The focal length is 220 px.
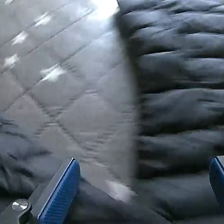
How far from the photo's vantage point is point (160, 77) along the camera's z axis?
25.9cm

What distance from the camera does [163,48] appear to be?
28.4 cm

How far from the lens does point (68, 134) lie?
25.6cm

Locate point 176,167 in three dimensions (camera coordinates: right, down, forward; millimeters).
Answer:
(58, 52, 199)

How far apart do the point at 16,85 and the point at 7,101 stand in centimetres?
2.7

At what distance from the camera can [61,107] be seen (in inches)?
10.92

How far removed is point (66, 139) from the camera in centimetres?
25.3

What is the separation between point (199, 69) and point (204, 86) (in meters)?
0.025

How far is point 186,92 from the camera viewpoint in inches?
9.45

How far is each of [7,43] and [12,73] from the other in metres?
0.077

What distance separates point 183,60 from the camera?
0.267m

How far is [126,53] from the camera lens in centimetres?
31.3

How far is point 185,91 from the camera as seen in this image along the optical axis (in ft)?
0.788

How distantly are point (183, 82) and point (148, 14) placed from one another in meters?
0.149

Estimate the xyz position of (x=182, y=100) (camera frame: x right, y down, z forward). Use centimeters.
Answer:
(7.6, -1.2, 23.5)

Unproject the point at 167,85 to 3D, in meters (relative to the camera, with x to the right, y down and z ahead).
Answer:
(0.063, -0.030, 0.253)
